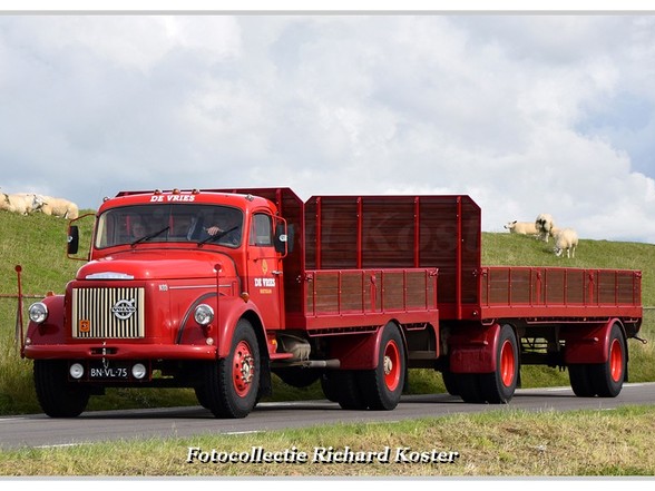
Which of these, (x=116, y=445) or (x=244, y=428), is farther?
(x=244, y=428)

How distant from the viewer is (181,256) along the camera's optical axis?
21.0 m

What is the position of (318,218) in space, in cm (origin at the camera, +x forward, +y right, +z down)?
(2627, -16, -45)

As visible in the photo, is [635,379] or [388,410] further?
[635,379]

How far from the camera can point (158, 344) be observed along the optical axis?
20.0 meters

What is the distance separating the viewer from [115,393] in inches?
989

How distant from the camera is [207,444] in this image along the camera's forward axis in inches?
610

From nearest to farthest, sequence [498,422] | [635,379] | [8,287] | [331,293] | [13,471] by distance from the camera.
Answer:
[13,471], [498,422], [331,293], [635,379], [8,287]

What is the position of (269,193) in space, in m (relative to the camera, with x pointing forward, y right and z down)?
(23.14, -0.87, -0.77)

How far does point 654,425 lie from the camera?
64.8ft

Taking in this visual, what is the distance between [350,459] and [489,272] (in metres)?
12.4

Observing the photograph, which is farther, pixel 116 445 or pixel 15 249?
pixel 15 249

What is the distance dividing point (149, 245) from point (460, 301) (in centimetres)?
692

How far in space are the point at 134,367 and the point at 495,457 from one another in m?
6.10

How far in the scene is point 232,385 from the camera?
20.3 metres

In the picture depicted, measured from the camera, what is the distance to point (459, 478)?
13638 millimetres

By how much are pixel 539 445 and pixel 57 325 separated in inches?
282

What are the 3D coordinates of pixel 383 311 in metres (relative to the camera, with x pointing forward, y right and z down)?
(24.19, 0.87, 1.02)

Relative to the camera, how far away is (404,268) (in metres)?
25.4

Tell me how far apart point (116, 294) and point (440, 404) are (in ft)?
26.1

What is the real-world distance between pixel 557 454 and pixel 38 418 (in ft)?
28.2

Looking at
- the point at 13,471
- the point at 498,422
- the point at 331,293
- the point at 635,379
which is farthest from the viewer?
the point at 635,379

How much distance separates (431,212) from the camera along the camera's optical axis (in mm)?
26383
